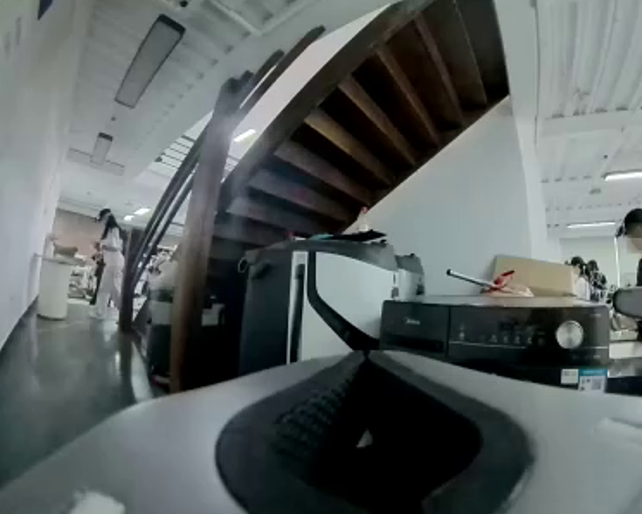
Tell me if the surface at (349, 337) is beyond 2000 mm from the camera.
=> No
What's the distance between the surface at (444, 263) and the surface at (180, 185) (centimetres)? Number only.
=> 245.4
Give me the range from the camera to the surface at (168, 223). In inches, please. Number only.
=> 93.7
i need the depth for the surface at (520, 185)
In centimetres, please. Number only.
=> 170.1
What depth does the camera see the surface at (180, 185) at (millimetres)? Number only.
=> 2269
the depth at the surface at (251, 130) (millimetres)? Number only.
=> 1770
